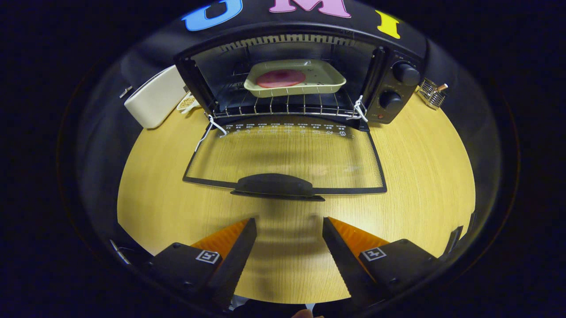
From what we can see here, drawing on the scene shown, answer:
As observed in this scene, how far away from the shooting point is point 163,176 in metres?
0.23

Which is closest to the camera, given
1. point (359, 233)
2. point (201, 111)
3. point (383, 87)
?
point (359, 233)

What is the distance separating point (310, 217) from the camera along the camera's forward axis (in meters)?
0.18

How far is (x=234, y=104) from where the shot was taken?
0.752 feet

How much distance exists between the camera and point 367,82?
0.481 feet

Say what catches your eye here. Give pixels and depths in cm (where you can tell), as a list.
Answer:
- pale green tray [329, 79]: 19.1 cm
- wooden table [424, 176]
- wire rack [288, 107]
- black toaster oven [391, 95]: 14.3 cm
- cream-coloured appliance [152, 101]
- small wire basket [430, 92]

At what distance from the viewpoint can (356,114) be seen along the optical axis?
0.19 metres

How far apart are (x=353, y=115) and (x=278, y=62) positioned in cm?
17.8

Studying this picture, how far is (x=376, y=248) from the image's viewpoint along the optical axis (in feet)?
0.21

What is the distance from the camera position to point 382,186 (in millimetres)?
185

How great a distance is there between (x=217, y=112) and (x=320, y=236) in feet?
0.89

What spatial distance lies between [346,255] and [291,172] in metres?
0.15

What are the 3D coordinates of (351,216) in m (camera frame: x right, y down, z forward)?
(0.090, 0.083, 0.177)

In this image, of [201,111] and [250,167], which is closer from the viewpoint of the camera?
[250,167]

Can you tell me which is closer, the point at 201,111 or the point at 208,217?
the point at 208,217

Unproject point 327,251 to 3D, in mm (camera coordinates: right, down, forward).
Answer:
(54, 133, 154)

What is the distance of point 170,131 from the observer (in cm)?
29.5

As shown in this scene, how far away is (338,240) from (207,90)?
0.28 m
